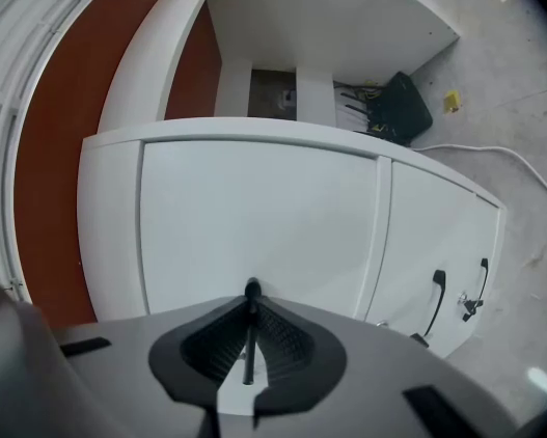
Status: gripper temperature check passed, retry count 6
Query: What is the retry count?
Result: The retry count is 6.
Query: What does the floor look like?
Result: The floor is a grey, concrete-like surface.
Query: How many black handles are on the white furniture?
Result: There are two black handles on the white furniture.
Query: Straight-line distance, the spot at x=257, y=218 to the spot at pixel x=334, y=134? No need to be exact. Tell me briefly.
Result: approx 0.07 meters
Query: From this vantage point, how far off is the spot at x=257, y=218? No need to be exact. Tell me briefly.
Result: I'd estimate 0.09 meters.
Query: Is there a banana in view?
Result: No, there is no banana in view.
